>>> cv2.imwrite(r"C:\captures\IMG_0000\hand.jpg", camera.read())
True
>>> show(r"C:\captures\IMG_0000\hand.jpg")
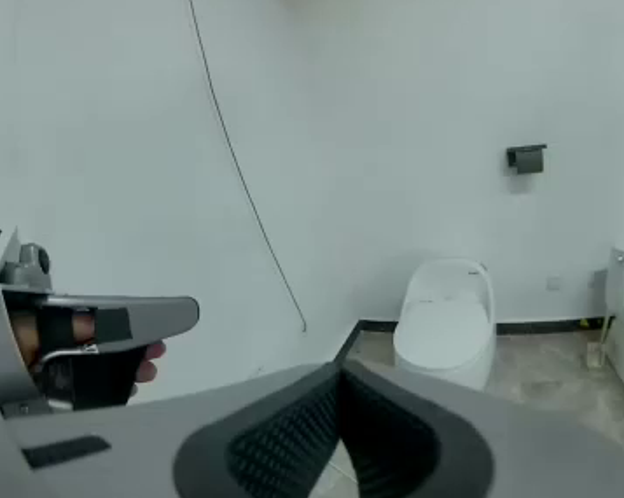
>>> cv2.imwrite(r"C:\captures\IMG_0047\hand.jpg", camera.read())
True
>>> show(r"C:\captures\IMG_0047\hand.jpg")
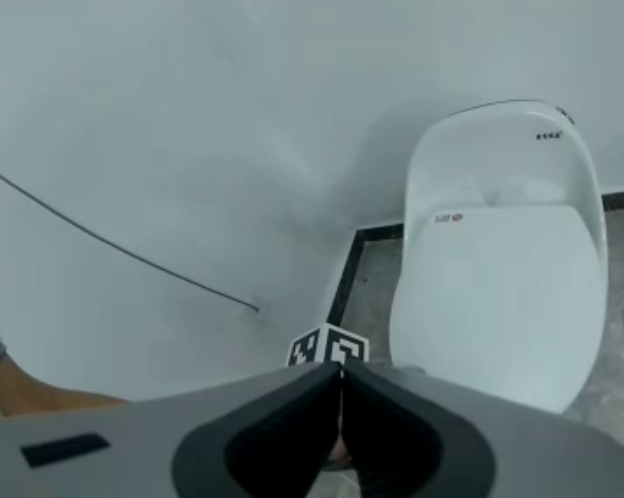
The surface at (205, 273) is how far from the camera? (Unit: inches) 27.4 inches
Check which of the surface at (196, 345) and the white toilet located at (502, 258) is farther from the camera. The surface at (196, 345)
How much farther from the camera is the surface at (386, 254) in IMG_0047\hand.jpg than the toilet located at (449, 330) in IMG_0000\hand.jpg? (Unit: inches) 9.2 inches
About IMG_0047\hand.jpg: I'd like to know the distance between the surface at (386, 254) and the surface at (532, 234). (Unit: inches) 31.4 inches
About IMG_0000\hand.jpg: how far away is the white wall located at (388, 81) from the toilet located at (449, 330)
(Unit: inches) 50.4 inches
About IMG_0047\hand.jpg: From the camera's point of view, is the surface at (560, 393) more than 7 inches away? Yes
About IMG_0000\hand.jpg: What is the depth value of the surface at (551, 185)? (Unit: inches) 39.2 inches
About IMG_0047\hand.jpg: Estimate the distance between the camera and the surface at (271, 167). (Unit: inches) 35.7 inches
